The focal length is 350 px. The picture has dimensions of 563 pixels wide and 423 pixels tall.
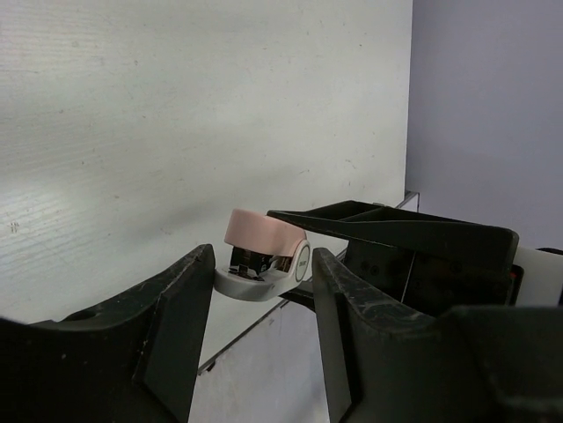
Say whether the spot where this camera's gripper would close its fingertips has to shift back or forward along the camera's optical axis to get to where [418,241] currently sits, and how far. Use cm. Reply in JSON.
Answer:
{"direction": "forward", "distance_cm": 3.0}

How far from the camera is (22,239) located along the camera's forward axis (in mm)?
216

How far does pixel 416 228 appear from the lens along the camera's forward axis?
0.591ft

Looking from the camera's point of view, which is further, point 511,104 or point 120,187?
point 511,104

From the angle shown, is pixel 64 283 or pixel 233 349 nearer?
pixel 64 283

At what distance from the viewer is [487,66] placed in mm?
603

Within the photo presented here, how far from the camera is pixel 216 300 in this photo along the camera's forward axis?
36.0 cm

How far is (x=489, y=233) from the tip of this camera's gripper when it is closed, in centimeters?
11.1

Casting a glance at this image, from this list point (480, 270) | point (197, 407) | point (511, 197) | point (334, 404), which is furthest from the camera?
point (511, 197)

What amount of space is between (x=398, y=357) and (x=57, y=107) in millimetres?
246

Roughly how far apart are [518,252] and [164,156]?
9.83 inches

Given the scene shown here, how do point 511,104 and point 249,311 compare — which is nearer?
point 249,311

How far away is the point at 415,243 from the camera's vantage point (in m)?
0.18

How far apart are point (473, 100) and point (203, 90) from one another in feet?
1.83

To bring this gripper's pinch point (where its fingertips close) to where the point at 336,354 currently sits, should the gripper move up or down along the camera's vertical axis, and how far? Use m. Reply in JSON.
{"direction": "down", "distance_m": 0.019}

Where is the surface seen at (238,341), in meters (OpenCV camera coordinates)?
(-0.042, 0.146, 0.398)

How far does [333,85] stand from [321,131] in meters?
0.06

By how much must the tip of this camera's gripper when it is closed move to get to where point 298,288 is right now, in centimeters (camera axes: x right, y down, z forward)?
(1.8, 2.3, 3.7)

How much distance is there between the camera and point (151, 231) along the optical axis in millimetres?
286

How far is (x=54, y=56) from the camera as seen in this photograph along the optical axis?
211 millimetres

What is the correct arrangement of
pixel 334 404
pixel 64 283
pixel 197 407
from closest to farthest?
pixel 334 404
pixel 64 283
pixel 197 407

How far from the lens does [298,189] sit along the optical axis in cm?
43.4

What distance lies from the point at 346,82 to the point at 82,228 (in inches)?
14.93

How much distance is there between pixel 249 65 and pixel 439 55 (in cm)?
48.1

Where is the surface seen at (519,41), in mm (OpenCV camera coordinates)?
(405, -286, 565)

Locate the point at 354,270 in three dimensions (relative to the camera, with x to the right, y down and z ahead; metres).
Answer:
(0.054, 0.038, 0.234)

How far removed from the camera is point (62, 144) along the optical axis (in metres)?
0.22
